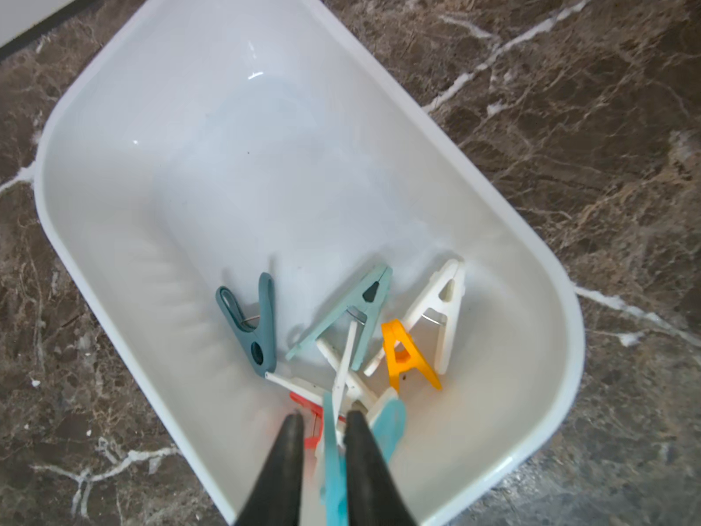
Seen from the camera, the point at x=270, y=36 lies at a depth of 16 cm.
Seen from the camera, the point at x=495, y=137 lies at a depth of 18 cm.
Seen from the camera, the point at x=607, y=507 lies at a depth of 17 cm.
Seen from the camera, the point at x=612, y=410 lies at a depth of 17 cm.
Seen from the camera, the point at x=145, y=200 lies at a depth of 18 cm.
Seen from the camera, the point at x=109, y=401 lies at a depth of 19 cm.
